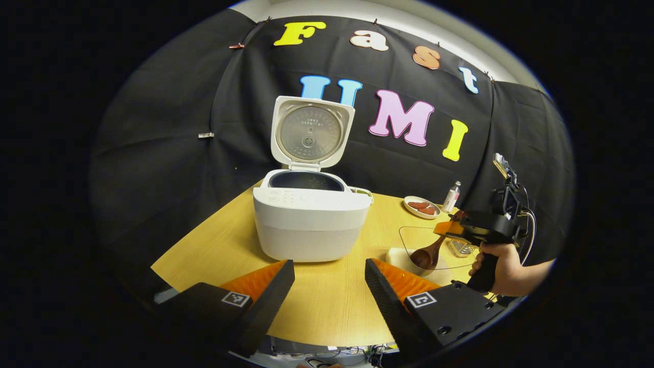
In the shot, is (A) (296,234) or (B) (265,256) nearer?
(A) (296,234)

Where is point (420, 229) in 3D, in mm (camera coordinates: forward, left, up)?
(526, -347, -181)

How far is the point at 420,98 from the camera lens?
64.8cm

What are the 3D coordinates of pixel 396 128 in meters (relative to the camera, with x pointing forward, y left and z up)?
(0.715, -0.340, 0.336)

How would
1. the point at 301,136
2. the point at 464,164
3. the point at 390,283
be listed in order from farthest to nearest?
1. the point at 464,164
2. the point at 301,136
3. the point at 390,283

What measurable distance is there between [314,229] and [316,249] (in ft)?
0.20

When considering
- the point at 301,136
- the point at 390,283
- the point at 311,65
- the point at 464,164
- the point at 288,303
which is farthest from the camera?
the point at 464,164

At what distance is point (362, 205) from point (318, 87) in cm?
71.4

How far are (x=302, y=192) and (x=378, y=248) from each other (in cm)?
29.0

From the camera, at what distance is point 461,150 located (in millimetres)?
729

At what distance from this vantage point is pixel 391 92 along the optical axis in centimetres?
65.1

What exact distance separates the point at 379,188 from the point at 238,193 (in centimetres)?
81.6

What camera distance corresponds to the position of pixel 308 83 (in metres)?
0.66

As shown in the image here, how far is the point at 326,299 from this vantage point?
239 mm

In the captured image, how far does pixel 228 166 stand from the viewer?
0.80 metres

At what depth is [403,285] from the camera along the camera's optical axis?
0.294 feet

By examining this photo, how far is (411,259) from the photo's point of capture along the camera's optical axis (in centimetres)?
32.5

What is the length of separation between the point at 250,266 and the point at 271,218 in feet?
0.47

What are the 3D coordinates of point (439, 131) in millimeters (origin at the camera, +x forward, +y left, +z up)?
(703, -621, 352)

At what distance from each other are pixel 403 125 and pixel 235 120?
34.81 inches

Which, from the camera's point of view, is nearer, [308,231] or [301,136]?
[308,231]

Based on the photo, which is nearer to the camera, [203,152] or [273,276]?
[273,276]

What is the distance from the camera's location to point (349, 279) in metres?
0.29
